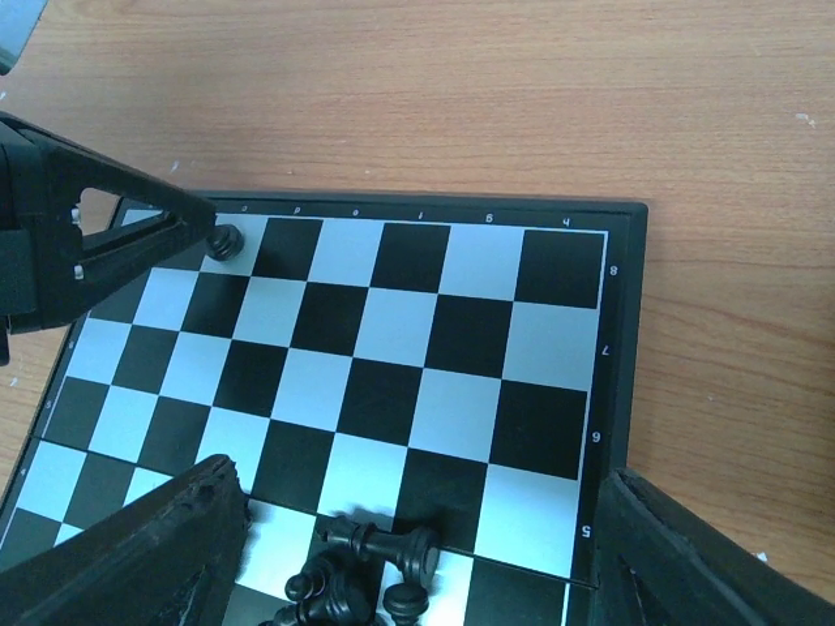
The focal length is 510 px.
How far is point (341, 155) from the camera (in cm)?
27.4
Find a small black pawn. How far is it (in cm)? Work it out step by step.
Pixel: (405, 600)
Endpoints: (384, 604), (428, 604)
Apparent size = 428 − 384 = 44 px
Physical size ≈ 1.5 cm
Distance from the camera = focal length × physical size ÷ apparent size = 510 × 1.5 ÷ 44 = 17.4 cm
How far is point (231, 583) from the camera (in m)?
0.092
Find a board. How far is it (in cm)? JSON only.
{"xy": [401, 364], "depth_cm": 20.9}
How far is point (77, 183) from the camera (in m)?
0.167
